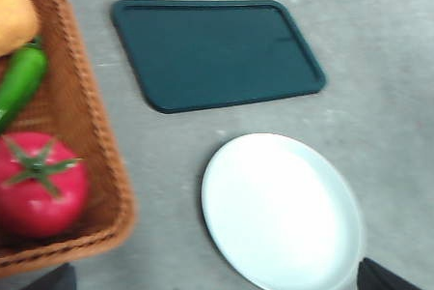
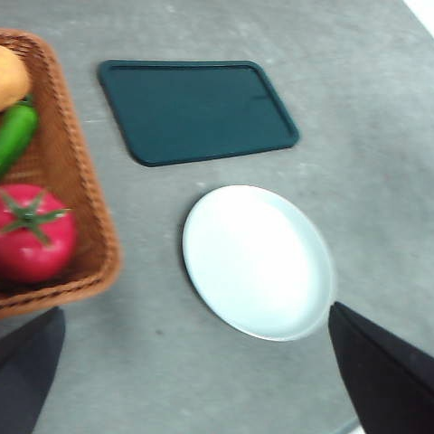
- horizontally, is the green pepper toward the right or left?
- Left
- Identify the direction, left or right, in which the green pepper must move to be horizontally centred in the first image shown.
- Right
